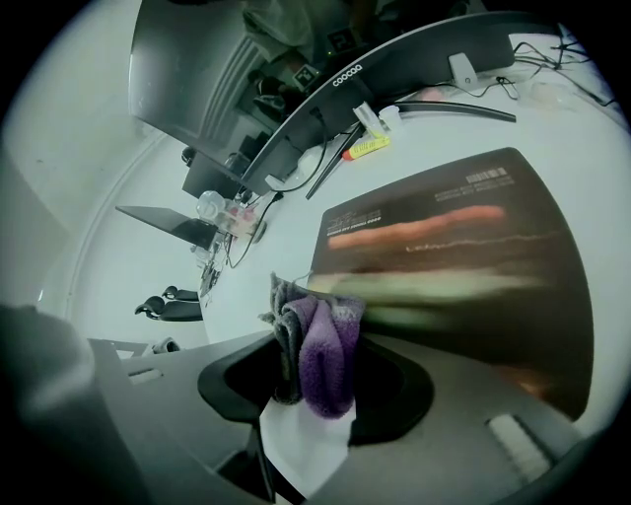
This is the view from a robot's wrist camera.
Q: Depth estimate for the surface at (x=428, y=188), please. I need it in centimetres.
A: 11.0 cm
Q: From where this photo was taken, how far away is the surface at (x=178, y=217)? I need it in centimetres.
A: 55.8 cm
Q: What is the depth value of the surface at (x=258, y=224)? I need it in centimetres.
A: 37.2 cm
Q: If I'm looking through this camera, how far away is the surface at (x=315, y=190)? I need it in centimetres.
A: 27.1 cm
